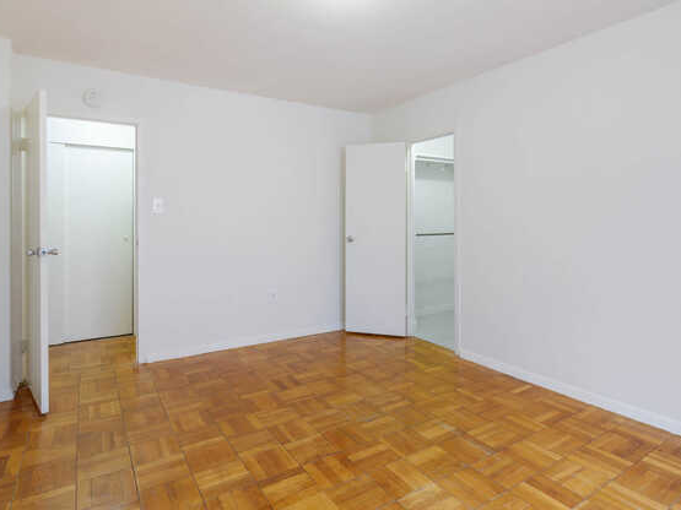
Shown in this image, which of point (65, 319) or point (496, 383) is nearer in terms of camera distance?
point (496, 383)

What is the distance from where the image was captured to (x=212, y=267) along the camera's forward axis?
389cm

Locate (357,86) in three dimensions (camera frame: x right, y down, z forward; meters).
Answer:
(0.15, -1.47, 3.73)

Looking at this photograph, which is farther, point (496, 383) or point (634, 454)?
point (496, 383)

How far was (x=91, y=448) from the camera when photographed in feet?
7.37

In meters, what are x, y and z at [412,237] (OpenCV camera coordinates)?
(0.73, -0.18, 4.28)

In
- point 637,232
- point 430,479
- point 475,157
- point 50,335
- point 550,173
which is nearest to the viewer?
point 430,479

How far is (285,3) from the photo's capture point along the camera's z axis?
2.34m

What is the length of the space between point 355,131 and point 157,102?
1971 mm

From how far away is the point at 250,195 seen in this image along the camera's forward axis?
4055mm

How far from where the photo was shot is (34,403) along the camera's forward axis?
9.17 feet

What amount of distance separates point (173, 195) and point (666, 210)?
138 inches

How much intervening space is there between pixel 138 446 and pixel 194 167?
7.62ft

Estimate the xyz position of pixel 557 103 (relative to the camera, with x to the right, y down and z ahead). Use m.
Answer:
(1.45, -1.01, 2.78)

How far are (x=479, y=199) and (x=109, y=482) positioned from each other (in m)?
2.95

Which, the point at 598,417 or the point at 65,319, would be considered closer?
the point at 598,417

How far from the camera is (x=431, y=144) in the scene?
5011 millimetres

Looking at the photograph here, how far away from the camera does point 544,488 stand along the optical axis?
1786 mm

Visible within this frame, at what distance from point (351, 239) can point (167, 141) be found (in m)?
1.90

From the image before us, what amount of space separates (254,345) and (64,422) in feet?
5.61

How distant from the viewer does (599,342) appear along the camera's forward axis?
8.47ft

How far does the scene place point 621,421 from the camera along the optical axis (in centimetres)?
238

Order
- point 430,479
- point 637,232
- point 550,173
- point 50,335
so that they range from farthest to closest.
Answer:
point 50,335 > point 550,173 > point 637,232 > point 430,479
